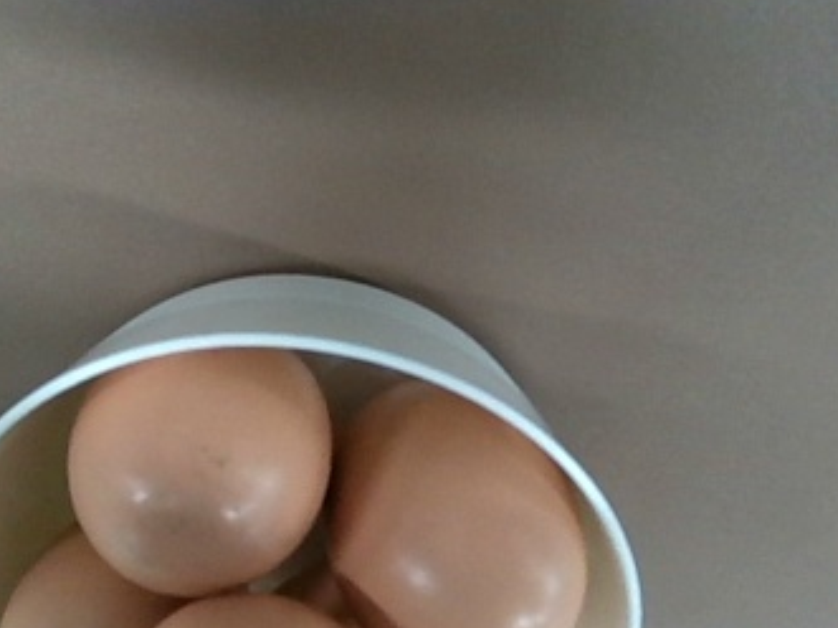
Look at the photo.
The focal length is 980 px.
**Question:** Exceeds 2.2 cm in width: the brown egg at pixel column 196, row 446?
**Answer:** Yes.

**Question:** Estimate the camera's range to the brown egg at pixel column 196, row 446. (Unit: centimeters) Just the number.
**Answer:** 14.3

